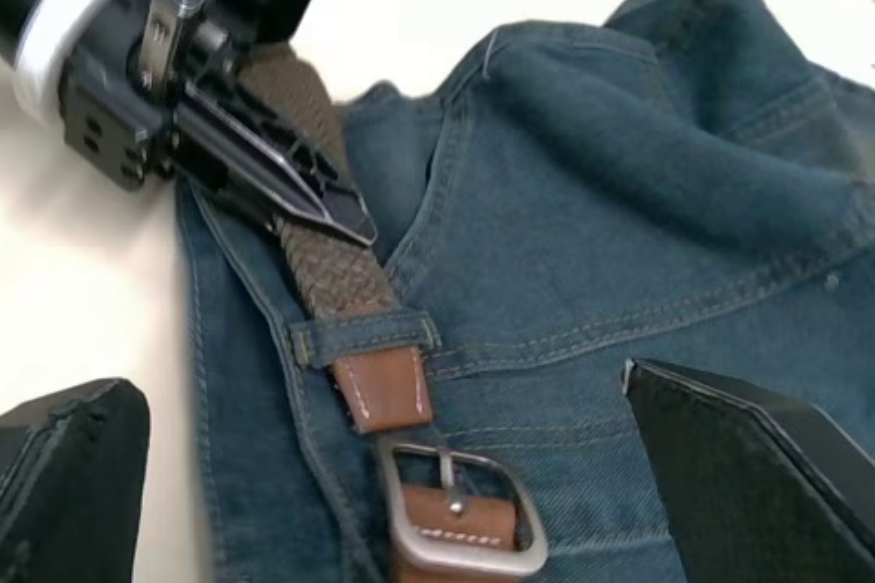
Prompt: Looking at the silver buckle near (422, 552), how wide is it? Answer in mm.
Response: 40 millimetres

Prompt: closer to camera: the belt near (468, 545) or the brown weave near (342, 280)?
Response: the belt

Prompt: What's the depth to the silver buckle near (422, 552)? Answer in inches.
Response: 7 inches

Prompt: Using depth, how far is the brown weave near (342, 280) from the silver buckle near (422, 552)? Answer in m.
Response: 0.09 metres

